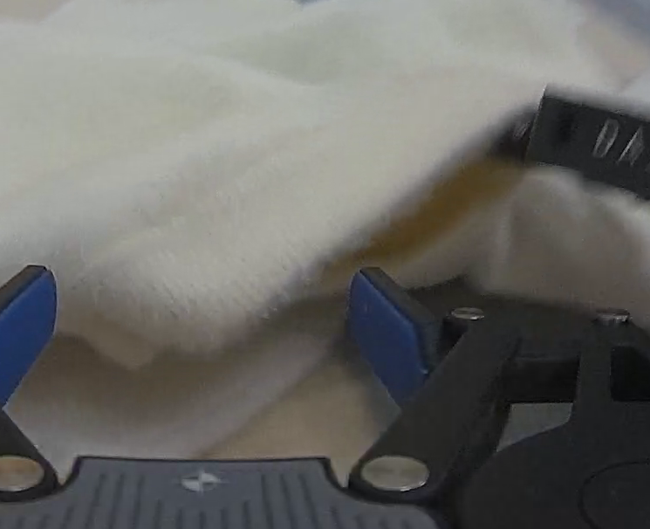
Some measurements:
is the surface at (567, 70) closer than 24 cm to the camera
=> no
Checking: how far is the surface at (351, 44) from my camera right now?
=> approximately 36 cm
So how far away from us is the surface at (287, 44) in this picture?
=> approximately 34 cm
